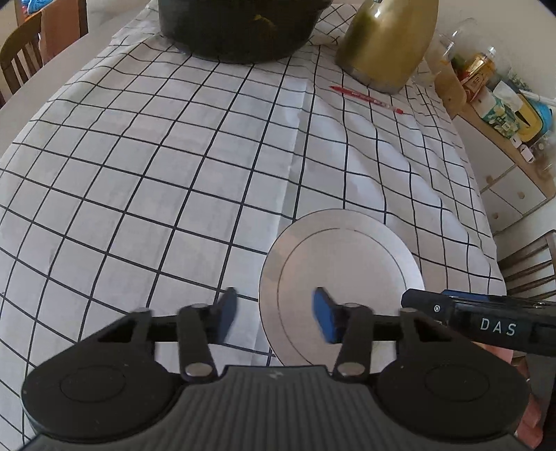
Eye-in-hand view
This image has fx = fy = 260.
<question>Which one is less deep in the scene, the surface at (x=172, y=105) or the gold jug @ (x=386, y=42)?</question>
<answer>Closer: the surface at (x=172, y=105)</answer>
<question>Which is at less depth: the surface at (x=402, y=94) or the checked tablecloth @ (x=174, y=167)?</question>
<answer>The checked tablecloth @ (x=174, y=167), by the look of it.</answer>
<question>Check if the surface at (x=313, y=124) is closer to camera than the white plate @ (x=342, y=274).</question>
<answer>nope</answer>
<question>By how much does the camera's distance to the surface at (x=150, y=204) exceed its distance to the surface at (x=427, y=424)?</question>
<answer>The surface at (x=150, y=204) is farther by 166 mm.</answer>
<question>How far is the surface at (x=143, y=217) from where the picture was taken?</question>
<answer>Maybe 196 mm.</answer>
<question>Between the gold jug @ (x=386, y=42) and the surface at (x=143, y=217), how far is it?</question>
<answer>That's roughly 425 mm.</answer>
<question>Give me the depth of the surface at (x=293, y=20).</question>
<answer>Estimated at 254 mm.</answer>
